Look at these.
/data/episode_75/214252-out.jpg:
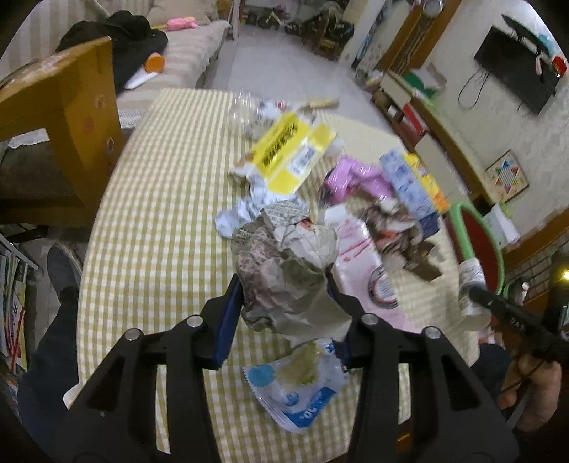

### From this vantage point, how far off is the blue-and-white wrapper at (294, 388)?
Approximately 12.4 cm.

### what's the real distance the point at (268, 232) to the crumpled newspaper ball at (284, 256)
Approximately 1.7 cm.

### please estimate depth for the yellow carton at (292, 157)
Approximately 22.9 cm.

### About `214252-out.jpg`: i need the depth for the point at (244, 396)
Approximately 13.6 cm.

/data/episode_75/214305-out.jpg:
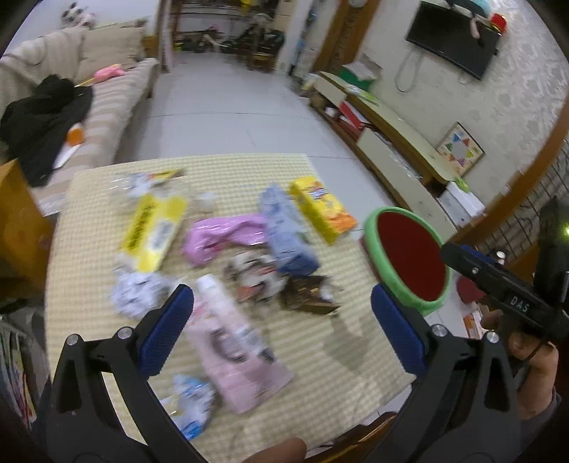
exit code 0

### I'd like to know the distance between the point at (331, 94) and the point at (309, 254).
Approximately 185.1 cm.

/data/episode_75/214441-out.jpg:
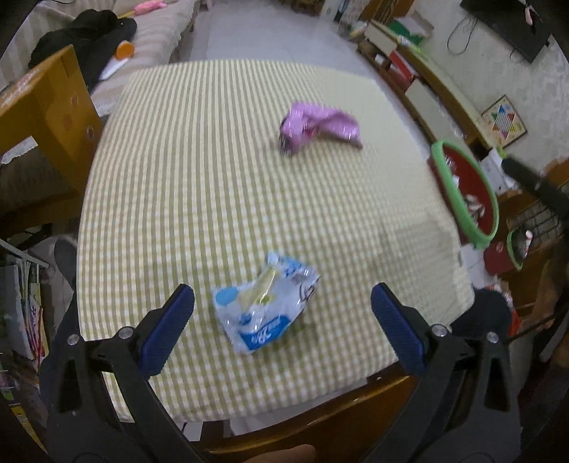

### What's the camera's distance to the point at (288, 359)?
Approximately 17.5 cm.

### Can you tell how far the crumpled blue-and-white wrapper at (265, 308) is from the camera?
Approximately 15.7 cm.

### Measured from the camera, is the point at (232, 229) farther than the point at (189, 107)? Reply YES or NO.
NO.

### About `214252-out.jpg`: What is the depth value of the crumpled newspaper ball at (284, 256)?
Approximately 9.9 cm.

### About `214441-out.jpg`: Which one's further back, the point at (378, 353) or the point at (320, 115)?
The point at (320, 115).

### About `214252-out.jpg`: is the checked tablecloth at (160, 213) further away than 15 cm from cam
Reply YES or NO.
YES.

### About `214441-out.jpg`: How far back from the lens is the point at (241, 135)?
Approximately 26.0 cm.

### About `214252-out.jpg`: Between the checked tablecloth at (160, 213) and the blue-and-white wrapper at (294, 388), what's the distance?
Approximately 19.8 cm.

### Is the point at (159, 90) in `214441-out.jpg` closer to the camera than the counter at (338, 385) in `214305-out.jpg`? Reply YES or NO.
NO.

